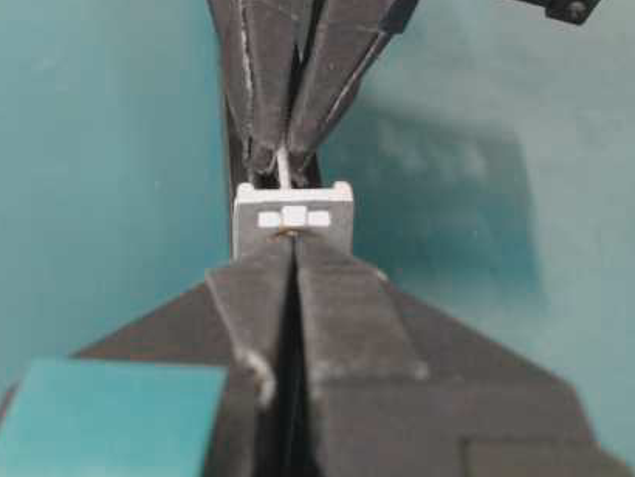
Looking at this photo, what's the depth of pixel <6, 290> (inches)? 8.7
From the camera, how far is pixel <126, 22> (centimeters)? 29.7
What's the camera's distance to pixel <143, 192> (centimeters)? 24.7
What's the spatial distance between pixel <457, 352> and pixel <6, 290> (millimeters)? 152
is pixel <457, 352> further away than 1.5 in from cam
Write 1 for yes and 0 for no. 1
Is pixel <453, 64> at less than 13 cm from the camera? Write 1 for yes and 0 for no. 0
